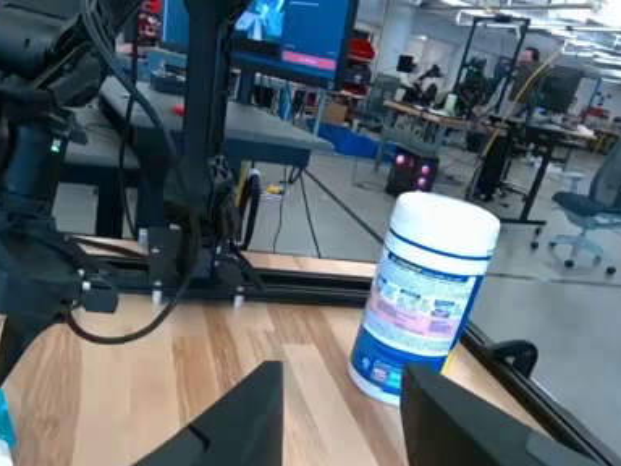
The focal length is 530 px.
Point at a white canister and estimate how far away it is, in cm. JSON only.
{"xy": [442, 237], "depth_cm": 49.5}
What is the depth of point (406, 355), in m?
0.542
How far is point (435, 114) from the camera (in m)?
5.124
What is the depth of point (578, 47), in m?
5.162
